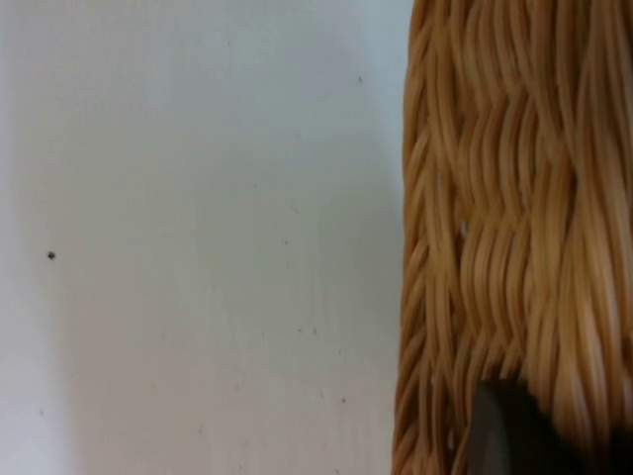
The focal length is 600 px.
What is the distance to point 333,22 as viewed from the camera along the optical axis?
0.266m

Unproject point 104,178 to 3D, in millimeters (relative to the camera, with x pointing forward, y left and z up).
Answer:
(221, 78, 25)

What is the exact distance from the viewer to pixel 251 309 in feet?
0.789

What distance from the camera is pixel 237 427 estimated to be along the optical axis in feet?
0.770

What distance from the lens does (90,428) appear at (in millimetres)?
212

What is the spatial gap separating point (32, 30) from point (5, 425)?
5.32 inches

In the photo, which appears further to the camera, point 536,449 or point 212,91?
point 212,91

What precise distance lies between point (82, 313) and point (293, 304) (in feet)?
0.261

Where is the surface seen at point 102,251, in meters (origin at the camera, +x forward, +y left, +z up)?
(0.219, 0.078, -0.001)

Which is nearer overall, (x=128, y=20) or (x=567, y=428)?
(x=567, y=428)

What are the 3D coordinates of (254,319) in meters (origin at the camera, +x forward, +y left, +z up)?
(0.240, 0.026, -0.028)

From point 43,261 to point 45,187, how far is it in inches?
1.01

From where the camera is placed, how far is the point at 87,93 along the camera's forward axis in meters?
0.221

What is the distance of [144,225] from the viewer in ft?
0.741

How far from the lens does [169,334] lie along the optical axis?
227 mm

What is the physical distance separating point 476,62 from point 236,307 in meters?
0.150

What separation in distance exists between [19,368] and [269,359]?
89 mm

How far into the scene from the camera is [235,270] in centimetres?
23.9

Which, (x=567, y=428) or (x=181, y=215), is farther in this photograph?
(x=181, y=215)

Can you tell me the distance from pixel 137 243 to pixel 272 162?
0.063m

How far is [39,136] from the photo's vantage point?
0.697 ft
